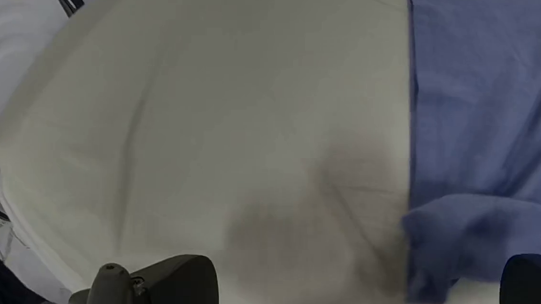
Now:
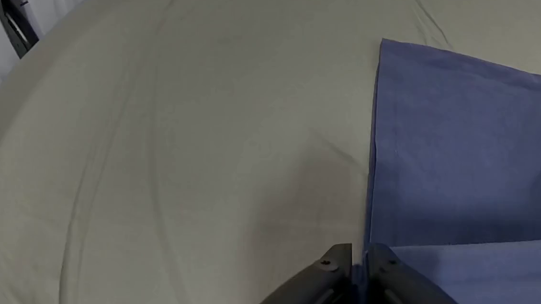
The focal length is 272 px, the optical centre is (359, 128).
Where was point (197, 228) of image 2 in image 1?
[286, 45]
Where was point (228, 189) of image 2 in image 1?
[310, 23]
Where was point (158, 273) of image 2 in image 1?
[251, 77]
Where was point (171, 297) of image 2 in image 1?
[262, 90]
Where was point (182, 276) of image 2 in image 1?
[273, 74]
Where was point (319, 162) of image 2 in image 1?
[376, 7]
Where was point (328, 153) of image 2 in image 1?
[381, 3]
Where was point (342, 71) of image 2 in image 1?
out of view
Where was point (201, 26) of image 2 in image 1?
out of view
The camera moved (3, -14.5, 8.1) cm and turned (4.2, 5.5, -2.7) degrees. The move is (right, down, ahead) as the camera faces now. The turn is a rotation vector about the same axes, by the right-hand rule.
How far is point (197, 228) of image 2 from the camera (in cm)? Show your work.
Same point in image 1: (286, 45)
Lens distortion: too large to triangulate
Estimated depth ≈ 17.5 cm
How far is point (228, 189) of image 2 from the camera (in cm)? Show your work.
Same point in image 1: (310, 23)
Lens distortion: too large to triangulate
Estimated depth ≈ 19.8 cm
